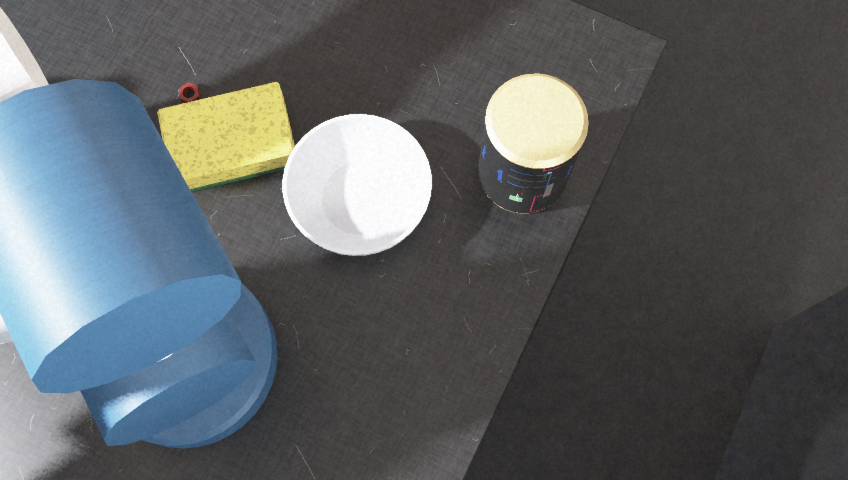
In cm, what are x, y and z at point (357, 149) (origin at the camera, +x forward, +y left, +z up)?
(76.2, 5.5, 7.5)

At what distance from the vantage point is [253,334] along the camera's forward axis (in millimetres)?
693

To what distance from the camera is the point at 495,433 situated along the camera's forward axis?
1.299 meters

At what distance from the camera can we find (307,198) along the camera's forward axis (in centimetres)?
74.7

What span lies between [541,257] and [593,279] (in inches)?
25.09

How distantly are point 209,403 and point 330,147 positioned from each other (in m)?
0.235

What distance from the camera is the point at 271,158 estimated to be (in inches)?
29.14

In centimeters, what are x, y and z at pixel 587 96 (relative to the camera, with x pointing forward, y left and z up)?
(78.6, -13.9, 12.2)

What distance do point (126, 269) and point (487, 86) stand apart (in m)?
0.455

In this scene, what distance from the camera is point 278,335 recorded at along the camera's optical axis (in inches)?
28.68

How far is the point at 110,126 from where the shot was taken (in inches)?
16.97

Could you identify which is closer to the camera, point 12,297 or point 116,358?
point 12,297

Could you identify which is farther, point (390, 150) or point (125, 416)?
point (390, 150)

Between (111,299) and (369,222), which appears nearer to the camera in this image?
(111,299)

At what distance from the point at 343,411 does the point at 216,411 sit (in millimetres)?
97

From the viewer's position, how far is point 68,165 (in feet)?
1.347

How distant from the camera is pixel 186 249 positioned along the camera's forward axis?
41.8cm
